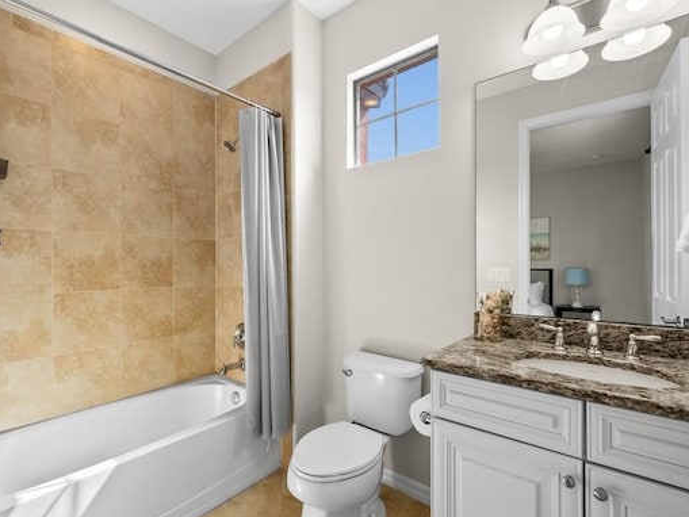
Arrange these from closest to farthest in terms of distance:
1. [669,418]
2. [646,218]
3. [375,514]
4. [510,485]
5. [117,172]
[669,418] < [510,485] < [646,218] < [375,514] < [117,172]

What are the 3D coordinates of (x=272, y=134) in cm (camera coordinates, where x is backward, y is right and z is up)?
(-205, -42, 71)

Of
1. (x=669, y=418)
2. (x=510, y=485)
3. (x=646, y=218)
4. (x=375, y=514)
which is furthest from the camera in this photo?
(x=375, y=514)

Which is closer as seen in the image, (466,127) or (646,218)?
(646,218)

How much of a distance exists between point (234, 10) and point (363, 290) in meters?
1.83

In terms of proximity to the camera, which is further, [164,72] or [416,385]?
[164,72]

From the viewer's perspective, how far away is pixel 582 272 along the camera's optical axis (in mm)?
1464

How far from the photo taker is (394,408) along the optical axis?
1.75m

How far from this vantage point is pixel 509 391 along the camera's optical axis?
1076 millimetres

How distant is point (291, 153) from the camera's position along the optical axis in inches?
82.6

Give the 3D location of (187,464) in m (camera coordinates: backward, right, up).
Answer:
(-1.62, -0.75, -0.99)

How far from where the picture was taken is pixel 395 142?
207 centimetres

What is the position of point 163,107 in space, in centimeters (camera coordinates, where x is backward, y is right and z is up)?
(-228, -120, 99)

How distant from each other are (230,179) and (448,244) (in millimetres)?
1576

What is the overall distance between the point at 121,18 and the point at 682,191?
281 centimetres

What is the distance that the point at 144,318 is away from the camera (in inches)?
84.6

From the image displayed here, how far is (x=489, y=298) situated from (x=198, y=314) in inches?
73.9

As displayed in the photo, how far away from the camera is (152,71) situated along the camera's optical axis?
2.22 m

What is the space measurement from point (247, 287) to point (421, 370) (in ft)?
3.30

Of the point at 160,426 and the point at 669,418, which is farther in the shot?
the point at 160,426

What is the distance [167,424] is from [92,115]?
1.92 metres

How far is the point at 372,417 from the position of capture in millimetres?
1796

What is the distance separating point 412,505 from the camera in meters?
1.84
